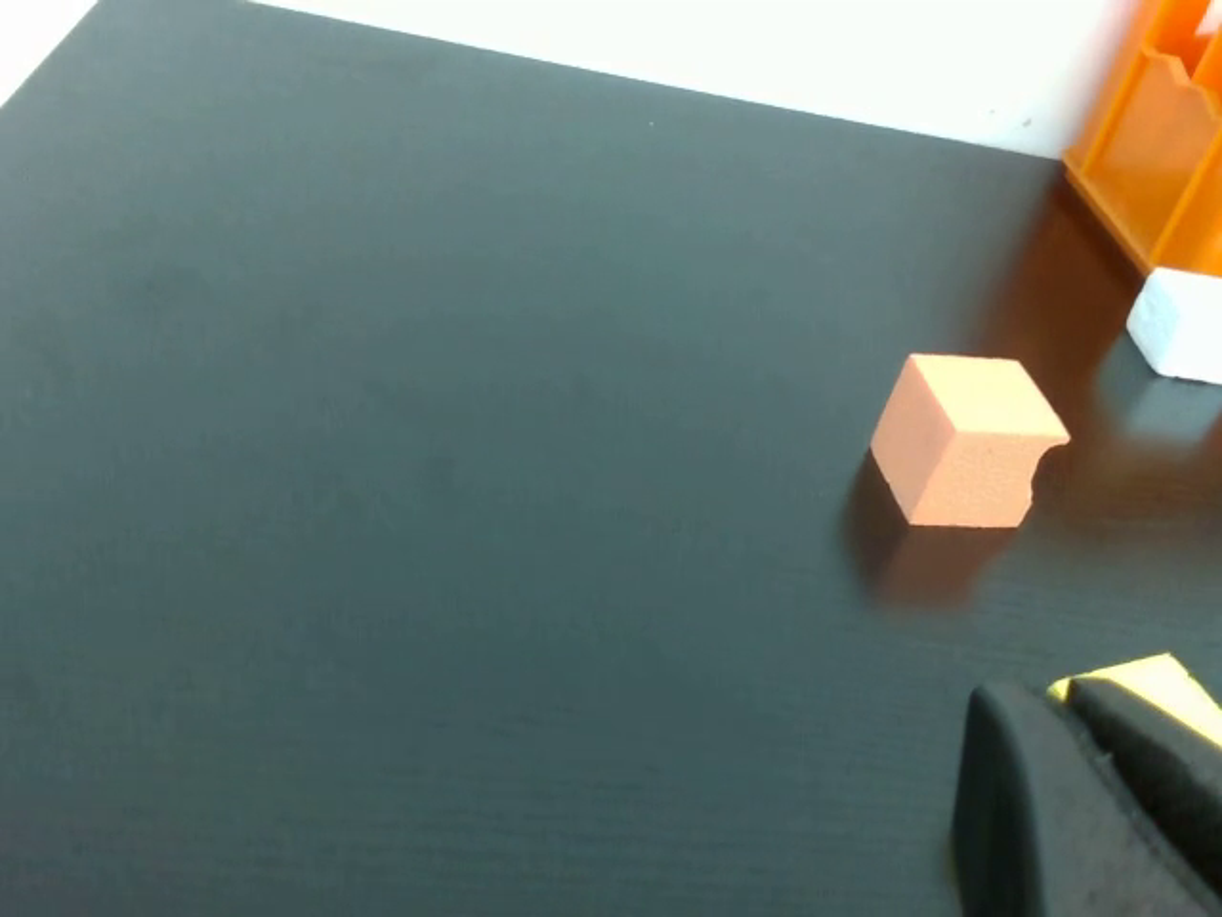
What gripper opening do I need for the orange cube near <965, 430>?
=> 5.4 cm
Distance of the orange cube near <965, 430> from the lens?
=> 32.3 cm
